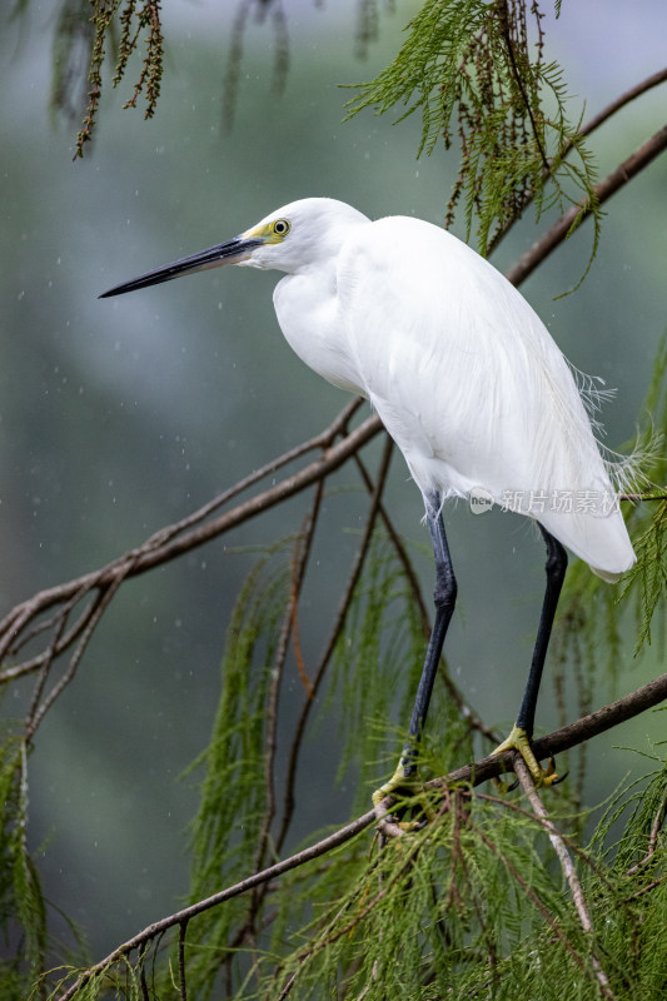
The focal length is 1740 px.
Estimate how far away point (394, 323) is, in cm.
85.7
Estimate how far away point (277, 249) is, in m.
0.90
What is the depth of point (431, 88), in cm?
72.7
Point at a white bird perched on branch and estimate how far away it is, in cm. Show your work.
Pixel: (441, 393)
Edge pixels: (310, 198), (551, 778)
Size in the image = sqrt((551 - 310)^2 + (778 - 198)^2) = 628 px
True size ≈ 30.6 cm
Depth = focal length * true size / size in the image = 1740 * 30.6 / 628 = 84.8 cm
